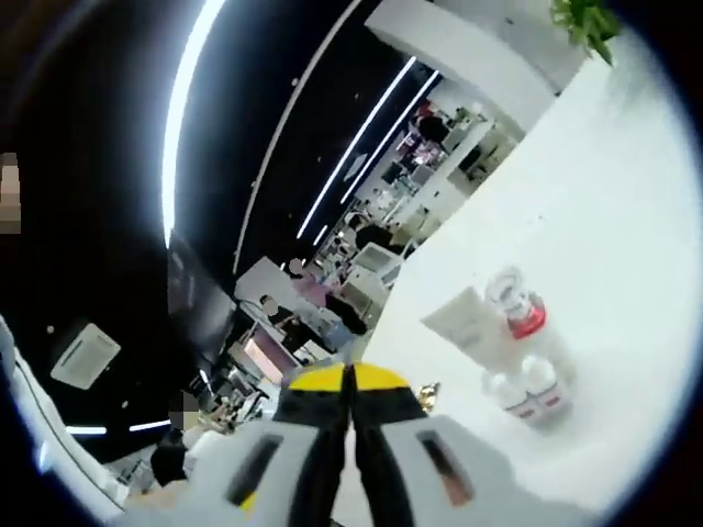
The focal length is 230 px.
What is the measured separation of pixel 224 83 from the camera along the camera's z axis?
1342 mm

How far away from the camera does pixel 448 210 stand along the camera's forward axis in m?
2.176

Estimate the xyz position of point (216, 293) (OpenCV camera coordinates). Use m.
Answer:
(-0.390, 0.092, 0.593)

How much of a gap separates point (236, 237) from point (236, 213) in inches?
24.27

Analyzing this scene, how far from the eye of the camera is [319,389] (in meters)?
0.084

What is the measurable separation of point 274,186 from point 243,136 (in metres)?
1.472

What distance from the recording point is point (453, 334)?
0.615 feet

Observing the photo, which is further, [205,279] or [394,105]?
[394,105]

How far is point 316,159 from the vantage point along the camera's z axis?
12.796ft

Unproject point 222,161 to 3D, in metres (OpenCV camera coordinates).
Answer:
(-1.451, -1.148, 2.158)

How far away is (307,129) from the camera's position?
303.5cm

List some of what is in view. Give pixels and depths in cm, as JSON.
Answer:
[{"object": "tube", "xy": [527, 318], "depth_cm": 14.5}]

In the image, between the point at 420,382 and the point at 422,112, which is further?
the point at 422,112

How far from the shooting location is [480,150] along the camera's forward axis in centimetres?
242.9

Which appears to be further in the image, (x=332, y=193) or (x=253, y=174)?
(x=332, y=193)

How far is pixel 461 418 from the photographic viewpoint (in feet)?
0.803

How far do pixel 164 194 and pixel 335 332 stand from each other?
308.8 centimetres

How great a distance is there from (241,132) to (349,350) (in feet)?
10.770
